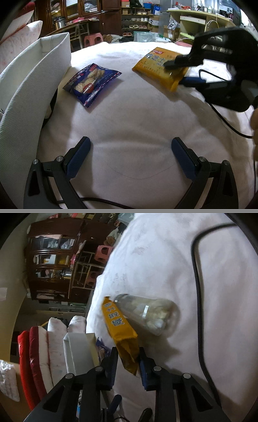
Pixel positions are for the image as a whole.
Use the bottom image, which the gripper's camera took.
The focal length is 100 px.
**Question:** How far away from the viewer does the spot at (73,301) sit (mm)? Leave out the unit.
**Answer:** 2424

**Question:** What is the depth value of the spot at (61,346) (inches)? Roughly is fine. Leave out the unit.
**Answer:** 15

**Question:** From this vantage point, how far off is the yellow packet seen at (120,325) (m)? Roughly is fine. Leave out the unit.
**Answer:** 0.10

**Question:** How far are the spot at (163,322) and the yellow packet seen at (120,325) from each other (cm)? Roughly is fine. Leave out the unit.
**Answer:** 4

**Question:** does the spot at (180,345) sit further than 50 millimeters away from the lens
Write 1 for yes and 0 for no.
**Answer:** 1

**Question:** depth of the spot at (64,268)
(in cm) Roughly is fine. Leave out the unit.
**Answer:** 128

